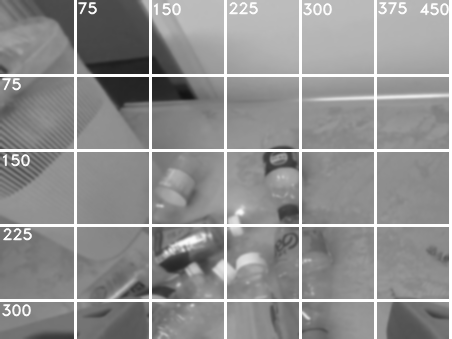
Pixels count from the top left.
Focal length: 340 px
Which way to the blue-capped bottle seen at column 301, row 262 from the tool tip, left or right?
right
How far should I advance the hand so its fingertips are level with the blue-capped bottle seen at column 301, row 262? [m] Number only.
0.253
